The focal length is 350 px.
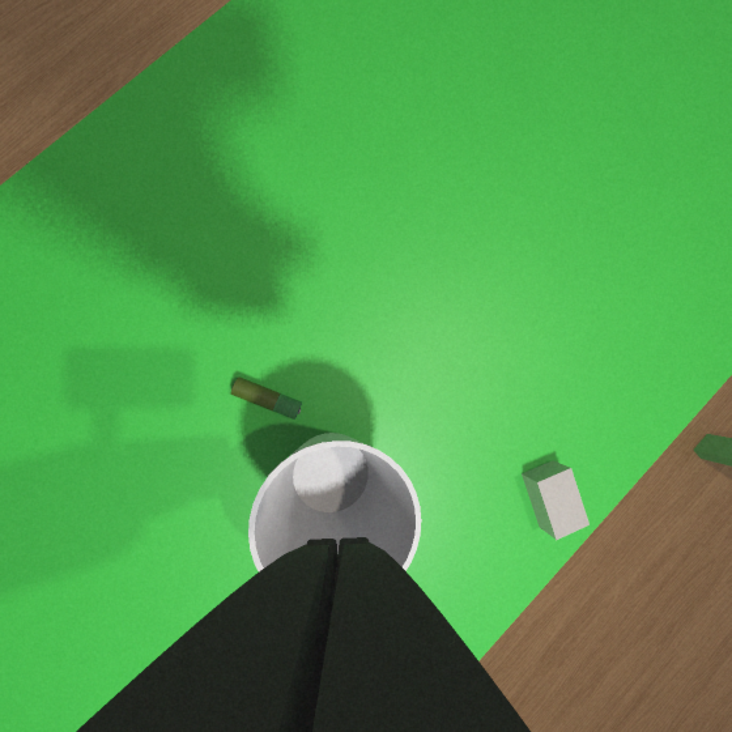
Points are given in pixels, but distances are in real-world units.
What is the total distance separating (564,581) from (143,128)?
170.4cm

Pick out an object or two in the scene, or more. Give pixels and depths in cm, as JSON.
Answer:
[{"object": "block", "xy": [556, 499], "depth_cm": 27.9}, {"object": "battery", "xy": [266, 398], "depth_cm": 25.5}, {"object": "cup", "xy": [335, 501], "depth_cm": 27.3}]

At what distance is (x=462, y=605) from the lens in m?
0.292

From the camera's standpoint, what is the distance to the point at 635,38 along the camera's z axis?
0.310 meters

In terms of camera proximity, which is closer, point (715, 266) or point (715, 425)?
point (715, 266)

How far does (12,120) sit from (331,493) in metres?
1.541

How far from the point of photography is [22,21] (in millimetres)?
1059

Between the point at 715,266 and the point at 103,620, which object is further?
the point at 715,266

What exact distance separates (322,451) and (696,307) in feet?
1.171

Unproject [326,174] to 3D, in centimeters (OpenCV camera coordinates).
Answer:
(-3.1, -14.8, 27.4)

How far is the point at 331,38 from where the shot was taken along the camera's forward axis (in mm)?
273

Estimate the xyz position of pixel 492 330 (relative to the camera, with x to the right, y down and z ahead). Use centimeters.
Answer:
(10.5, -3.0, 29.4)

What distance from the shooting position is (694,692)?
1405mm

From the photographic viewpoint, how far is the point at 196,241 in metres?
0.261

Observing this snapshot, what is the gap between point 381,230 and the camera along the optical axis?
28.0 cm

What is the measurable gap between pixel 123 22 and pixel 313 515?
1.610 m

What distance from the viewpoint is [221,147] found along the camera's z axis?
263 millimetres

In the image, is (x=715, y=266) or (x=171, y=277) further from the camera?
(x=715, y=266)
